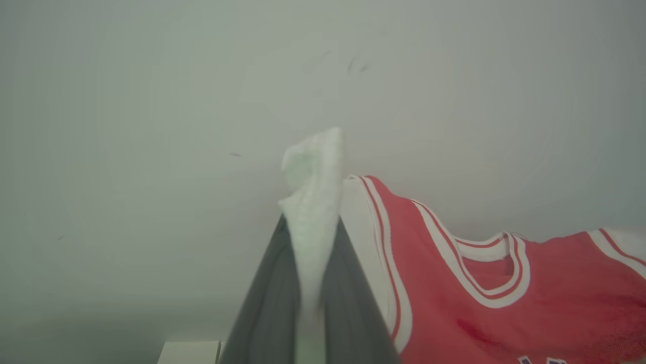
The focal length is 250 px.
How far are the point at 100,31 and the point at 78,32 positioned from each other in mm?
21

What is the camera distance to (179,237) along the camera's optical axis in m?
0.307

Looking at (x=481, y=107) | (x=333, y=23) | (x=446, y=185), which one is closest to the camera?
(x=333, y=23)

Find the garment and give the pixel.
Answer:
(484,299)

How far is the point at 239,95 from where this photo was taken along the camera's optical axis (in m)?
0.234

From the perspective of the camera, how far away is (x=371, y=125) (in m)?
0.251

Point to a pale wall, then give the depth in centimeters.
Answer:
(151,100), 23.4 centimeters

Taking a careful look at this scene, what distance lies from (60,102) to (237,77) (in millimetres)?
183

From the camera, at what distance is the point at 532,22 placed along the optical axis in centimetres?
21.1

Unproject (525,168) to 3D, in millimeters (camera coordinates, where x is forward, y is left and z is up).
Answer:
(281, -239, 7)

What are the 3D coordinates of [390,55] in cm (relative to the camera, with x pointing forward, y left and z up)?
(22.2, -6.3, 10.7)

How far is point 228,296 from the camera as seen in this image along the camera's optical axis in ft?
1.130

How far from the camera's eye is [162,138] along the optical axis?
25.2 cm

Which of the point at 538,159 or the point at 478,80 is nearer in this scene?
the point at 478,80

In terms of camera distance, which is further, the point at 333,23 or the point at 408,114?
the point at 408,114

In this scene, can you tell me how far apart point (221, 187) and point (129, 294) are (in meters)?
0.214

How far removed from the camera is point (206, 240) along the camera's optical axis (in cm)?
31.2

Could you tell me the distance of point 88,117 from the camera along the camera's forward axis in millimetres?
240

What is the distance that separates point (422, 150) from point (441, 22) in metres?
0.120
